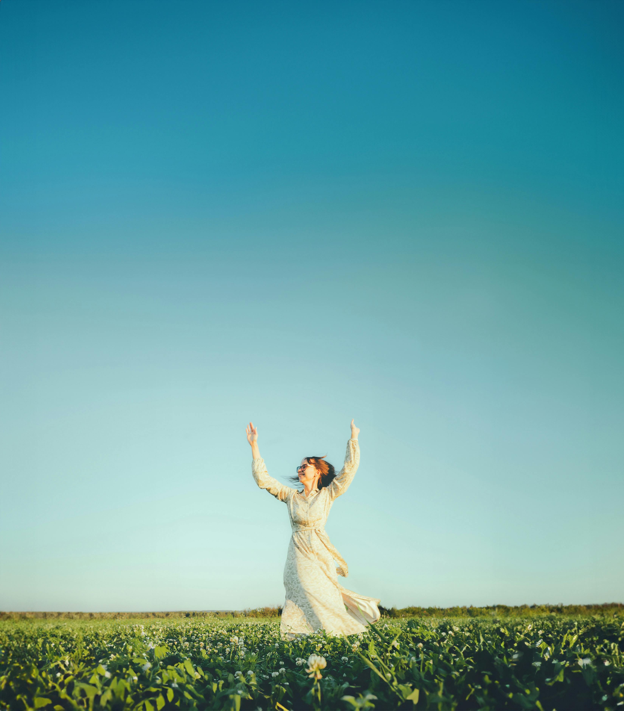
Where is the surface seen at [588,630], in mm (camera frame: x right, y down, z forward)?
(3351, 3333, 6156)

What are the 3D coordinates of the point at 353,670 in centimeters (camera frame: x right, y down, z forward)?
(25, 191, 309)

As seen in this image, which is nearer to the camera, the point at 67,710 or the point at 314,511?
the point at 67,710

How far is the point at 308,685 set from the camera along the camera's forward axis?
2.92m

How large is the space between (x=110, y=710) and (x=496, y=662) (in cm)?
204

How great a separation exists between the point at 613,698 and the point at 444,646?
1.28 metres

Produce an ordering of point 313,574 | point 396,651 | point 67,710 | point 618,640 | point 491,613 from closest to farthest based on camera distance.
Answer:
point 67,710
point 396,651
point 618,640
point 313,574
point 491,613

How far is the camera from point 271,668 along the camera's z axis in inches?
138

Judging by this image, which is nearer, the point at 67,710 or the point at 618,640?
the point at 67,710

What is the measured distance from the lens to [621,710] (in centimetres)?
244

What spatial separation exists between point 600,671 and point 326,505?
643 centimetres

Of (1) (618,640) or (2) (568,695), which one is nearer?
(2) (568,695)

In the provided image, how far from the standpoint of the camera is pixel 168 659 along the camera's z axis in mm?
3395

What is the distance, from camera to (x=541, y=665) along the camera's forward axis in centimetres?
286

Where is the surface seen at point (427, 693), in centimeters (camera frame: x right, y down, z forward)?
(53, 155, 233)

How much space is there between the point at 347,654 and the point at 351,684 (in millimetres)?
832

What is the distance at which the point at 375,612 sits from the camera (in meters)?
8.52

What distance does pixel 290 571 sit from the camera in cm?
870

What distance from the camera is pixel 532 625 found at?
22.7 ft

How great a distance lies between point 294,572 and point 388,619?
398cm

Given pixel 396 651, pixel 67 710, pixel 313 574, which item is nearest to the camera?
pixel 67 710

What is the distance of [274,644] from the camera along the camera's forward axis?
4762 millimetres

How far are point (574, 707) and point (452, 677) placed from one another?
1.94 feet
